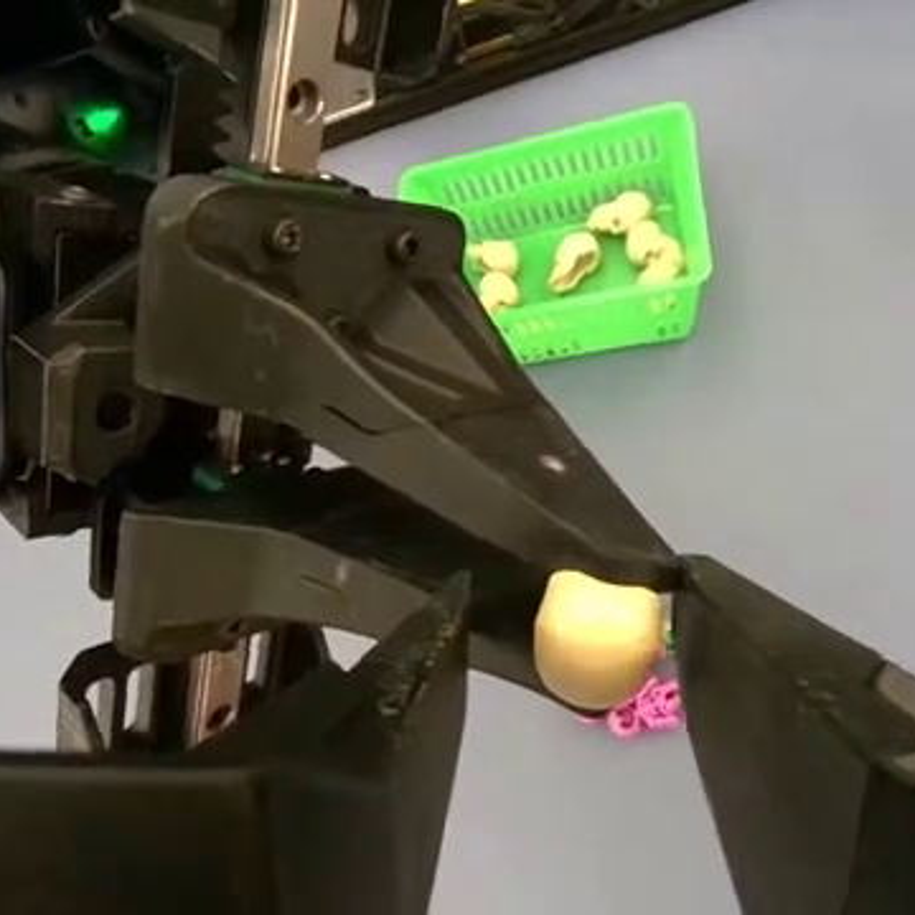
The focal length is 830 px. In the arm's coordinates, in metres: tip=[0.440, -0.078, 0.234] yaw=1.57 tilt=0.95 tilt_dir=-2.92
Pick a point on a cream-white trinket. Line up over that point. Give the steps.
Cream-white trinket: pixel (590, 644)
Going straight down, the gripper lands at: (566, 609)
Offset right in the image ≈ 0.004 m
Offset up in the image ≈ -0.009 m
Image right, in the arm's axes = (cos(yaw), sin(yaw)) = (cos(1.57), sin(1.57)) = (0.001, 1.000)
Image up, in the arm's axes = (-sin(yaw), cos(yaw)) = (-1.000, 0.001)
Move = offset right · image right + offset up · image up = 0.004 · (0.001, 1.000) + (-0.009) · (-1.000, 0.001) = (0.009, 0.004) m
Goal = tip + move = (0.440, -0.078) + (0.009, 0.004) = (0.449, -0.074) m
Distance to move = √(0.009² + 0.004²) = 0.010 m
Lined up to begin with (within 0.02 m)? 0.010 < 0.02, so yes
